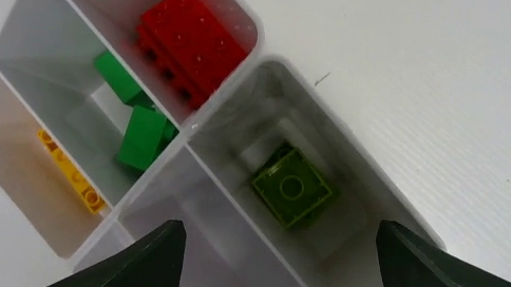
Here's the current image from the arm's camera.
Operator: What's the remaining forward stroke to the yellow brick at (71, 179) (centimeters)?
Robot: about 8.4cm
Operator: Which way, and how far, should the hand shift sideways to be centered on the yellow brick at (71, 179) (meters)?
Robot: left 0.132m
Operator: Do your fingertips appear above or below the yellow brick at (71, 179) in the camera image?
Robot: below
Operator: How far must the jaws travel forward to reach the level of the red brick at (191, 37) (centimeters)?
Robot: about 12.2cm
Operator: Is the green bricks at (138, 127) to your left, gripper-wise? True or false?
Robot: true
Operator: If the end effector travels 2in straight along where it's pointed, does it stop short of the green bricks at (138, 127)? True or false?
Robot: true
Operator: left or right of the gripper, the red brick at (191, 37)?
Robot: left
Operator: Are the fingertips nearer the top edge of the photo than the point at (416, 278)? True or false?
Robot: true
